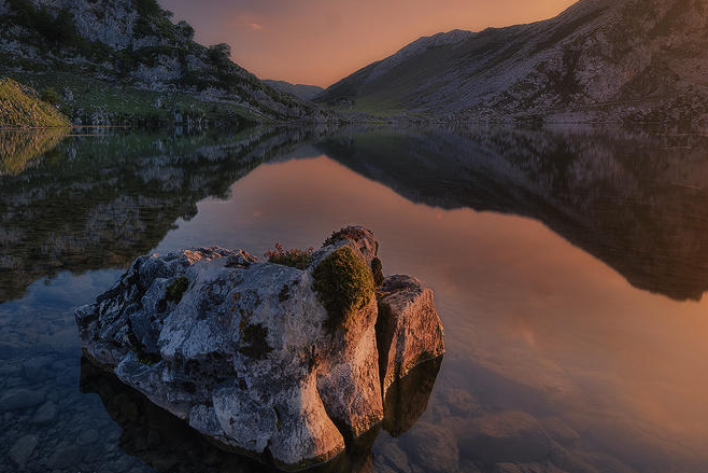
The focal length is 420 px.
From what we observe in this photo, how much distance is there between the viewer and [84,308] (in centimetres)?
1136

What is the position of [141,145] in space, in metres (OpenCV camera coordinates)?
(-38.33, -16.11, 68.81)

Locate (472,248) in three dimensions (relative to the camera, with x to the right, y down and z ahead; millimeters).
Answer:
(5776, 470, 24230)

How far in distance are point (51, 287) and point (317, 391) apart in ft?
37.8

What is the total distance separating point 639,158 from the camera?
71.9m

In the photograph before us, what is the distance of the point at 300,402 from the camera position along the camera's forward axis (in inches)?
353

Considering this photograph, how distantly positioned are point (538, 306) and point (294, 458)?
12.0 metres

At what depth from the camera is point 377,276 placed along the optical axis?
14085 millimetres

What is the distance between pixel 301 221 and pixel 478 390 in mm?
16892

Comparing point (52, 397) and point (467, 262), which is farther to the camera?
point (467, 262)

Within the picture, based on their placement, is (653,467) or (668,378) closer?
(653,467)

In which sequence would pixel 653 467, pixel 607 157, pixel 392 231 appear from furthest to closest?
1. pixel 607 157
2. pixel 392 231
3. pixel 653 467

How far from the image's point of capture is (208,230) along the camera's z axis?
910 inches

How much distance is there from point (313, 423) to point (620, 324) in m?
12.2

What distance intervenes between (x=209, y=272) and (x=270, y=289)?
2.15 metres

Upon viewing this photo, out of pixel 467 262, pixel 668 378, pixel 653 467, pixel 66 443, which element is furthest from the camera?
pixel 467 262

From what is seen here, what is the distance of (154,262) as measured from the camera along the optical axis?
11.8 m

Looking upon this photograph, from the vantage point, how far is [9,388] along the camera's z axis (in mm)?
8968

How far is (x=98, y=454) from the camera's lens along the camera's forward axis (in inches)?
306

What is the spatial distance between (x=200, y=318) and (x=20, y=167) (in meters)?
41.9

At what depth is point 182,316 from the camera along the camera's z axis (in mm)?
9735

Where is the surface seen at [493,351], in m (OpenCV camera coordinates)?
(3.84, 3.32, 14.18)
